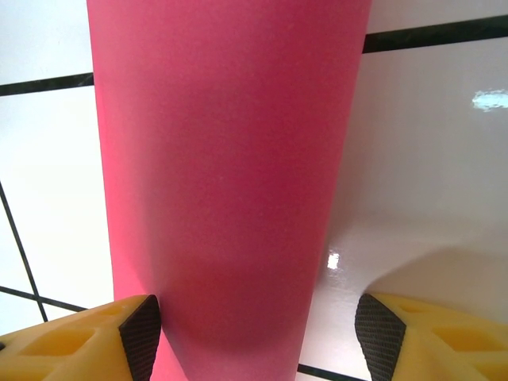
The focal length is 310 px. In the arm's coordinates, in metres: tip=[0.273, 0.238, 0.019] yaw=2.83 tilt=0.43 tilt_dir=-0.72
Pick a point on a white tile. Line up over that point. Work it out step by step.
White tile: pixel (50, 152)
Spot straight below the gripper: (260, 309)
Offset right in the image ~ -0.090 m
Offset up in the image ~ 0.041 m
Image right, in the arm's axes = (cos(yaw), sin(yaw)) = (cos(2.83), sin(2.83)) = (-0.952, 0.307)
Image up, in the arm's axes = (-sin(yaw), cos(yaw)) = (-0.307, -0.952)
Move = offset right * image right + offset up * image up = -0.090 * (-0.952, 0.307) + 0.041 * (-0.307, -0.952) = (0.073, -0.067) m
Goal = tip + move = (0.273, 0.238) + (0.073, -0.067) = (0.346, 0.171) m
Distance to move = sqrt(0.073**2 + (-0.067)**2) = 0.099 m
Lined up to begin with (within 0.02 m)? 0.099 >= 0.02, so no
